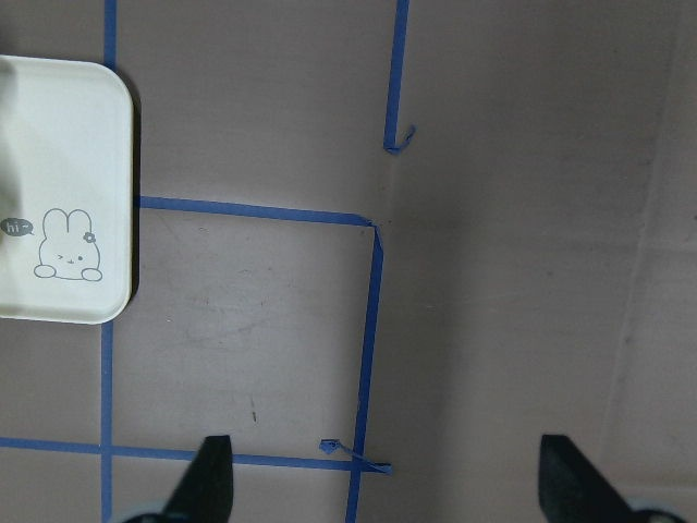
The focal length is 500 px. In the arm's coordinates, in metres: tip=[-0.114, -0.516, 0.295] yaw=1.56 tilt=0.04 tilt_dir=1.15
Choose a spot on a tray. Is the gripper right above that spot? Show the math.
Tray: at (60, 141)
Going straight down, the gripper lands at: (355, 284)
Error right in the picture: about -0.250 m
Error up in the picture: about 0.131 m
Picture right, in the arm's axes = (cos(yaw), sin(yaw)) = (cos(1.56), sin(1.56)) = (0.011, 1.000)
Picture up, in the arm's axes = (-sin(yaw), cos(yaw)) = (-1.000, 0.011)
Move = error right * picture right + error up * picture up = -0.250 * (0.011, 1.000) + 0.131 * (-1.000, 0.011) = (-0.134, -0.249) m
Goal = tip + move = (-0.114, -0.516) + (-0.134, -0.249) = (-0.248, -0.765) m
Length of the move = sqrt((-0.134)^2 + (-0.249)^2) = 0.283 m
Lined up (within 0.02 m)? 0.283 >= 0.02, so no
